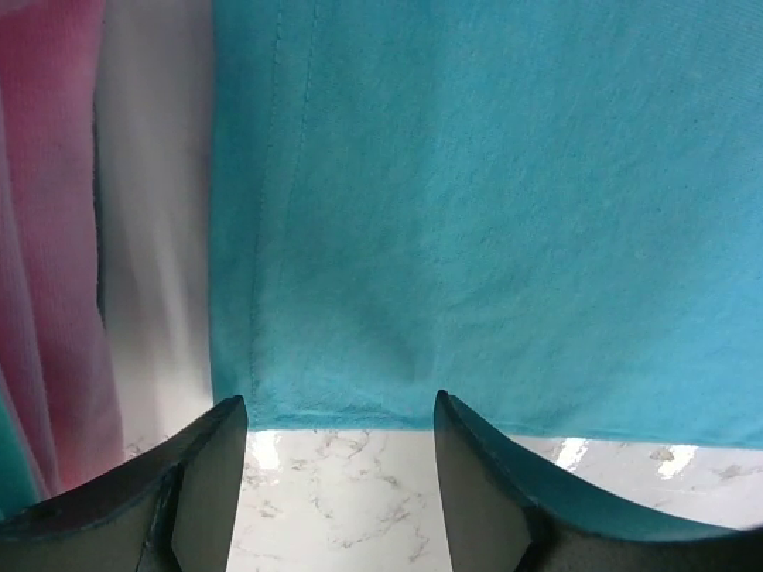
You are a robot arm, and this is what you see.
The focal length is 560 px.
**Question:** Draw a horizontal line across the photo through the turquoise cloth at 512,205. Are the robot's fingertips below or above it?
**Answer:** below

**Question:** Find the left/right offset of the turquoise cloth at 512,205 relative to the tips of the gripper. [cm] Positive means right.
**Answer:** +4.0

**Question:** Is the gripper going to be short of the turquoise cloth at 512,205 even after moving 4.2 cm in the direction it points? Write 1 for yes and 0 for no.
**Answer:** 0

